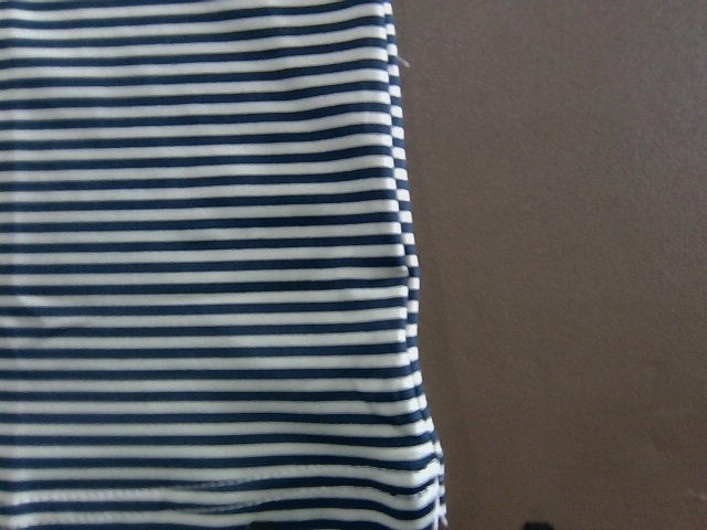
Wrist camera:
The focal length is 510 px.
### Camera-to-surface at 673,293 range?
About 147mm from the camera.

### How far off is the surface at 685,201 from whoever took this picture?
That's 148mm.

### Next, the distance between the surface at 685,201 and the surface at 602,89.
About 41mm apart.

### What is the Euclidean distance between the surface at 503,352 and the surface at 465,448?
Close to 29mm.

